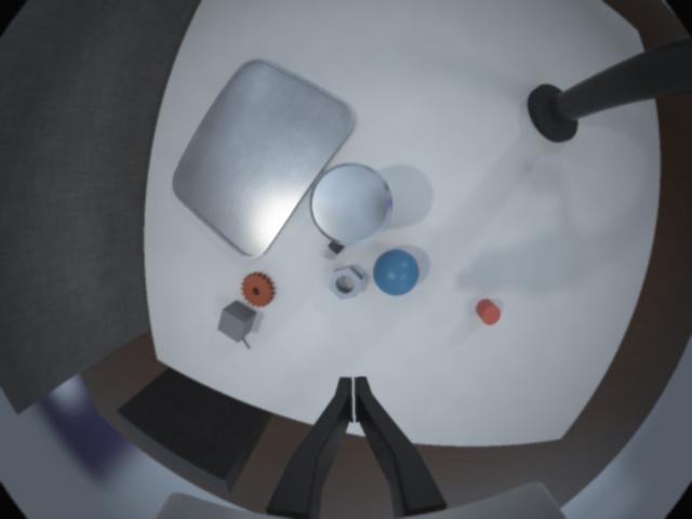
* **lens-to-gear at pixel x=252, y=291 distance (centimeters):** 35.7
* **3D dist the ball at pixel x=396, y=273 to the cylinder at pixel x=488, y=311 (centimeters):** 14.5
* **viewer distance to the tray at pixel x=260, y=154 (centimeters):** 32.2
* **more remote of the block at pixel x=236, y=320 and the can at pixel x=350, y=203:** block
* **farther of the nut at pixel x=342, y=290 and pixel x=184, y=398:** pixel x=184, y=398
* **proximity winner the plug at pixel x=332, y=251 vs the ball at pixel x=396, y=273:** ball
